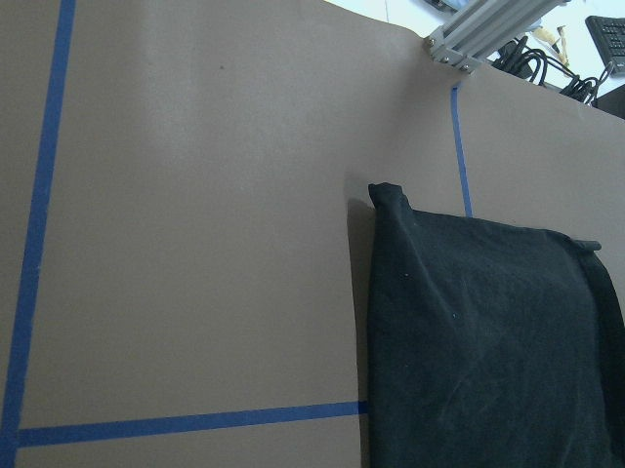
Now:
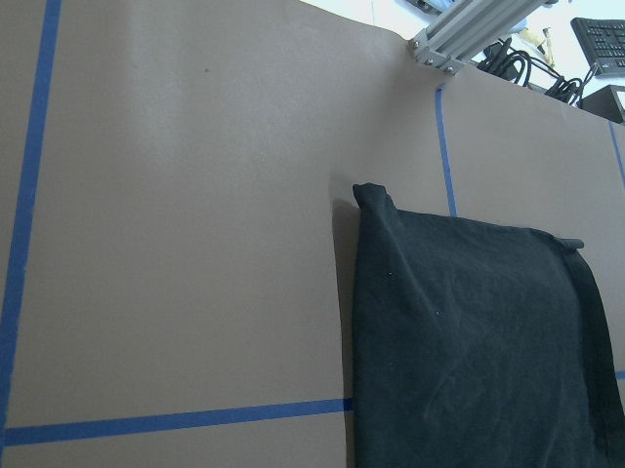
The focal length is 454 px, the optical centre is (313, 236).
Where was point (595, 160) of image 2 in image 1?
[611, 160]
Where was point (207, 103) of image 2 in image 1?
[222, 101]
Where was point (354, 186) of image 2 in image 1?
[370, 186]
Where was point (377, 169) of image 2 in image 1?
[392, 168]
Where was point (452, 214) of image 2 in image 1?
[468, 214]
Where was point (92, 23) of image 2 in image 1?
[107, 20]
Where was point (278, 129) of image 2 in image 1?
[293, 127]
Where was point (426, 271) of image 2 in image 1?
[442, 272]
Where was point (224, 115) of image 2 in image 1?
[239, 113]
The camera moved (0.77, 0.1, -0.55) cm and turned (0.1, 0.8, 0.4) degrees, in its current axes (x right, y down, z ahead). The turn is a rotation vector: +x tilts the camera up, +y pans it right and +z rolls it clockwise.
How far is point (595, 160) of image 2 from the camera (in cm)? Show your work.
Same point in image 1: (611, 160)
Lens distortion: small
Corrected for the turn = (611, 160) rotated by (-0.1, -0.8, -0.4) degrees = (601, 159)
Shift in x = 601 - 595 = 6 px, too small to triangulate
Estimated depth ≈ 69.1 cm
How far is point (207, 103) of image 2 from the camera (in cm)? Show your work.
Same point in image 1: (222, 101)
Lens distortion: small
Corrected for the turn = (222, 101) rotated by (-0.1, -0.8, -0.4) degrees = (214, 102)
Shift in x = 214 - 207 = 7 px, too small to triangulate
Estimated depth ≈ 38.8 cm
